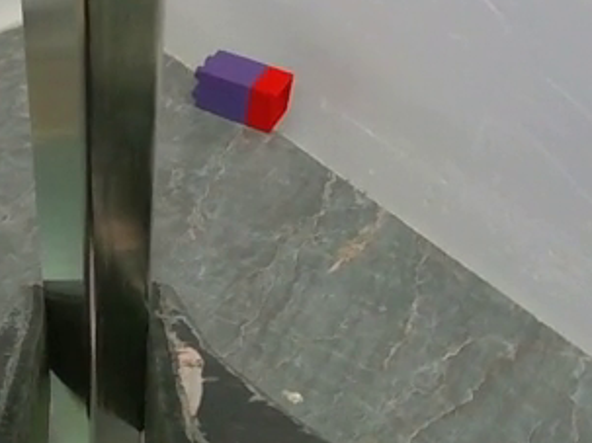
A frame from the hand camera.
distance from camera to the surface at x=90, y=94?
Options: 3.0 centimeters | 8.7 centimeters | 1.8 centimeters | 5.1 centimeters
8.7 centimeters
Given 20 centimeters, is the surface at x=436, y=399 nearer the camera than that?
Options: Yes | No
No
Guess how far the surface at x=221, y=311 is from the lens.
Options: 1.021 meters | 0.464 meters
0.464 meters
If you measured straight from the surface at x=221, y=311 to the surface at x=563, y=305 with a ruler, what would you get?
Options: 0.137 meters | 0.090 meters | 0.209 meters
0.209 meters
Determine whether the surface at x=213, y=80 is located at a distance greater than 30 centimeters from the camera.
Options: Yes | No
Yes
